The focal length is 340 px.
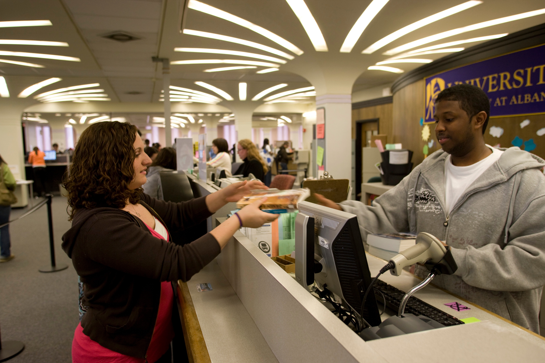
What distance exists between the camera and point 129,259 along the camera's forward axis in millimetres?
1163

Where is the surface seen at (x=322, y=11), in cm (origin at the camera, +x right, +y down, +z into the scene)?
(71, -244, 486)

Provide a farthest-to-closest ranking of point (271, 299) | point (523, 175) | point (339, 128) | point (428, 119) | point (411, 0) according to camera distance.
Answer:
point (339, 128) → point (428, 119) → point (411, 0) → point (523, 175) → point (271, 299)

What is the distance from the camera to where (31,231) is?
676cm

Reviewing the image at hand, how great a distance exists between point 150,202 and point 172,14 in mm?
3922

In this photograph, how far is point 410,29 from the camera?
571 cm

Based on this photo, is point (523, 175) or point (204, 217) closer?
point (523, 175)

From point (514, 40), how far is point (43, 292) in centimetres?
626

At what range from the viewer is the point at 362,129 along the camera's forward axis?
12039 mm

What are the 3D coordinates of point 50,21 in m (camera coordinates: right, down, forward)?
(-3.18, -2.29, 4.86)

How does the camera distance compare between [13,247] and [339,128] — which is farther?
[339,128]

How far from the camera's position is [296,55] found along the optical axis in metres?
7.00

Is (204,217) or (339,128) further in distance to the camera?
(339,128)

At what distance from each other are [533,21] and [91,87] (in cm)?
1120

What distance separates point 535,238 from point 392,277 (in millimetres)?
660

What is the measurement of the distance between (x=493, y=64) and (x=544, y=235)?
12.6 feet

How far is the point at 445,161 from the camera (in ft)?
6.08

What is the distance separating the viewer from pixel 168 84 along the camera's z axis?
752cm

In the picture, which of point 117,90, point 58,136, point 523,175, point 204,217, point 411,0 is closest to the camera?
point 523,175

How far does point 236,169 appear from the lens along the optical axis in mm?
7160

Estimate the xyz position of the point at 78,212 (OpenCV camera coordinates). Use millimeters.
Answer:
(-738, 117, 1287)

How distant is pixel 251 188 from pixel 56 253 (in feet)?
16.1

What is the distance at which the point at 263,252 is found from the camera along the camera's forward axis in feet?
5.49
